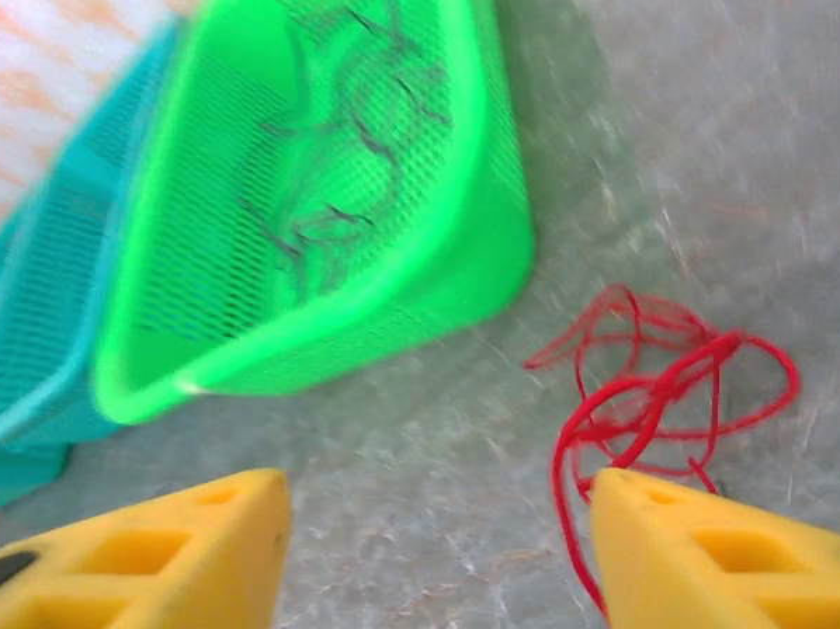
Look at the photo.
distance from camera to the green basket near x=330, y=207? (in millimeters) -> 377 mm.
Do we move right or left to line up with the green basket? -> Left.
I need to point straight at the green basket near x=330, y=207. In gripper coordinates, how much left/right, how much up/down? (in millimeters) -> 74 mm to the left; 43 mm down.
